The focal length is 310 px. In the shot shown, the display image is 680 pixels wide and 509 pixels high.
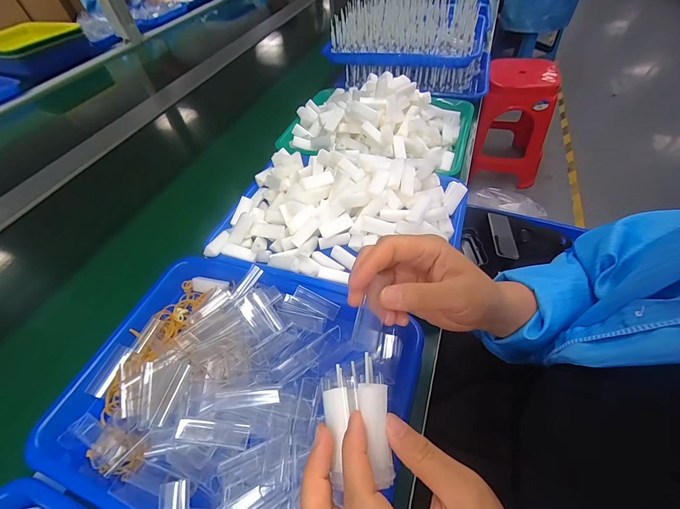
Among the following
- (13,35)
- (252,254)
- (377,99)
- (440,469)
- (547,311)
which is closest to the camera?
(440,469)

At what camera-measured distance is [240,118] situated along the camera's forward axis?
1.677 m

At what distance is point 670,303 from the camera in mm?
193

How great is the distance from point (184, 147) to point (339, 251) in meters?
1.301

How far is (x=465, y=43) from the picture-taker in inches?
24.83

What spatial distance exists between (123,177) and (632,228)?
56.00 inches

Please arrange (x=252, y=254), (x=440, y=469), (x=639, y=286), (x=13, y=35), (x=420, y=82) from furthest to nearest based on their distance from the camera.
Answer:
(x=13, y=35) > (x=420, y=82) > (x=252, y=254) > (x=639, y=286) > (x=440, y=469)

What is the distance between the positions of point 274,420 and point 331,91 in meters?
0.666

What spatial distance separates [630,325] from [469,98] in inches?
22.42

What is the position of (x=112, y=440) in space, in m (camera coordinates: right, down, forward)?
(-0.216, 0.176, 0.297)

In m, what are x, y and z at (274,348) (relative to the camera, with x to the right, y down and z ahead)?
(-0.068, 0.097, 0.324)

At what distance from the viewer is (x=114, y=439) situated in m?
0.297

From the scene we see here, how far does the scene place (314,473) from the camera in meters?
0.167

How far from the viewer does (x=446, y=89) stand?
68.0 centimetres

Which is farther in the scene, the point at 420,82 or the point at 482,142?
the point at 482,142

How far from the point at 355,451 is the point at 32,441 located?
318 millimetres

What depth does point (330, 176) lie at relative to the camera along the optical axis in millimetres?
466

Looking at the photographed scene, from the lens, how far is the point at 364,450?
0.168 m

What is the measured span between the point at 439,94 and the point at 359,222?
42.1cm

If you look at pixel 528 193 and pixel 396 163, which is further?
pixel 528 193

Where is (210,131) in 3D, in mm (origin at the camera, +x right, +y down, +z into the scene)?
(-696, -659, 1676)

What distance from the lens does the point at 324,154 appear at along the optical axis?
492 mm

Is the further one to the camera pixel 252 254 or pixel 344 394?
pixel 252 254
